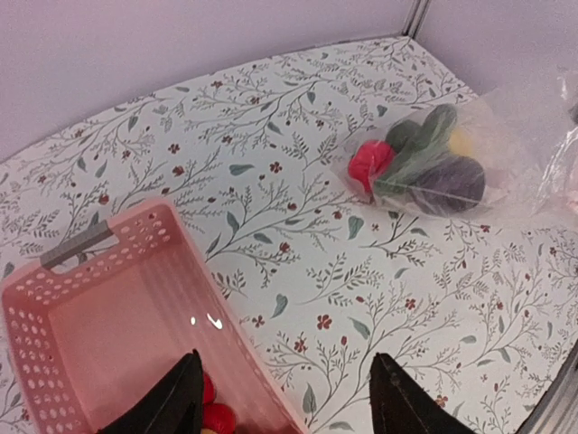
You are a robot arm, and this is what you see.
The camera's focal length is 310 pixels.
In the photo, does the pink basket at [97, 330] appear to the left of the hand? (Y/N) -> Y
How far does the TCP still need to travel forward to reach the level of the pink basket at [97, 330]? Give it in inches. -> 5 inches
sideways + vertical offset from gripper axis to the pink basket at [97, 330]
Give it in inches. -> 8 inches left; 6 inches down
